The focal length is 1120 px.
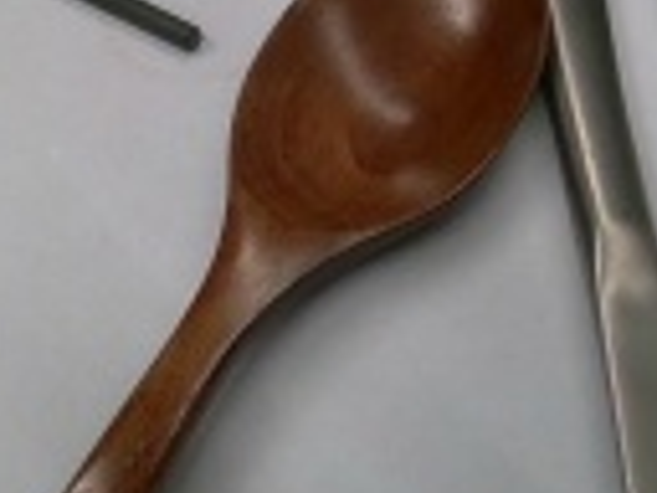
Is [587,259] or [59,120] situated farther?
[59,120]

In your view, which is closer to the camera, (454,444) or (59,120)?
(454,444)

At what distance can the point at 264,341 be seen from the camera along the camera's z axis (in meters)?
0.155

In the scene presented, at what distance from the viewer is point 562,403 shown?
14.7 cm

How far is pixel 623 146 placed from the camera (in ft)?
0.538

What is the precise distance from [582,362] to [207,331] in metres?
0.049

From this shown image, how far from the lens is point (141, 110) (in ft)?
0.593

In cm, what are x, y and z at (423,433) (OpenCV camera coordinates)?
(1.2, 2.3, 14.6)

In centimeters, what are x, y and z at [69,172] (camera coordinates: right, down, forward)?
(-4.1, -1.2, 17.5)

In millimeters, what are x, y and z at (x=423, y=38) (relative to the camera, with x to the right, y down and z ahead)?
(14, -31, 164)

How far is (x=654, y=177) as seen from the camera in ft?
0.539

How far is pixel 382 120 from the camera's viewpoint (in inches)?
6.29

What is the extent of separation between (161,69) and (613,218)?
0.255 feet

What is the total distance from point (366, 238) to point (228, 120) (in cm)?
3.8

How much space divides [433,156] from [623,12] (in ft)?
0.161

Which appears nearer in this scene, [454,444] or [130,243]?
[454,444]

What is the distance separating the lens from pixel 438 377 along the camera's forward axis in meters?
0.150

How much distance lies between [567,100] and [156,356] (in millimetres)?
73

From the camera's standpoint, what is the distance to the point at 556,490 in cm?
14.1

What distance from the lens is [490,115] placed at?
16.1cm

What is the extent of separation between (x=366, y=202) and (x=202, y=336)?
0.029 metres
